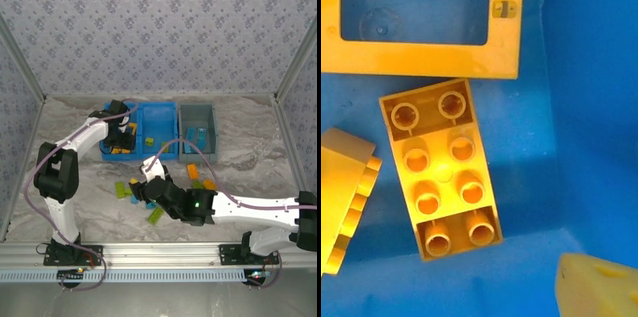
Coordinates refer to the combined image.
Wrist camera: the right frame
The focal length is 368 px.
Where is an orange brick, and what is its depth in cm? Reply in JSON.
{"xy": [441, 183], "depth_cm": 13.1}
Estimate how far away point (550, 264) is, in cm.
14.8
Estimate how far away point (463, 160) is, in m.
0.129
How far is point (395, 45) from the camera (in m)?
0.111
